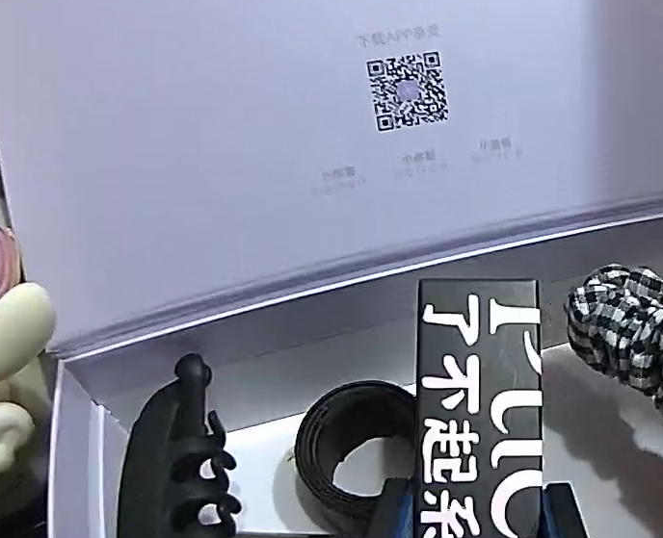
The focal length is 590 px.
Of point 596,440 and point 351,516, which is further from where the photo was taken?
point 596,440

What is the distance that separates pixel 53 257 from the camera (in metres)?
0.15

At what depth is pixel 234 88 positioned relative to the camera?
0.474ft

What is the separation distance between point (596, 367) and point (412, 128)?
0.08 metres

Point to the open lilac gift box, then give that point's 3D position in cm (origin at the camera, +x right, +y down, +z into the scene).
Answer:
(75, 495), at (-6.9, 5.4, 13.5)

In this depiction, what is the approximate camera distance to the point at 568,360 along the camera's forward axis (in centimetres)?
18.8

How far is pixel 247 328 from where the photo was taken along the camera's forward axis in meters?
0.16

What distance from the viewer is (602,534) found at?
145 millimetres

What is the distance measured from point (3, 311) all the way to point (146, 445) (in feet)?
0.16

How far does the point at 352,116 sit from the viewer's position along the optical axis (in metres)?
0.15

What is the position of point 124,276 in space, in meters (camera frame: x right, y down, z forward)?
(-0.055, 0.001, 0.151)

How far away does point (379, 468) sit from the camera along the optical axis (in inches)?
6.77

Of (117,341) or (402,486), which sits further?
(117,341)

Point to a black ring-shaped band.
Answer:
[335, 456]

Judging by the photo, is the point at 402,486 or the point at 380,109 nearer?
the point at 402,486

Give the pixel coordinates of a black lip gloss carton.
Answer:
[480, 466]

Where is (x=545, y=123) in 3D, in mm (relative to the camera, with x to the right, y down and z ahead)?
(56, -41, 150)

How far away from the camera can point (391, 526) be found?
0.10 metres

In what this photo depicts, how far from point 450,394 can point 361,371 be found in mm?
71

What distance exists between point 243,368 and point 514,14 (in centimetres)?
12.4
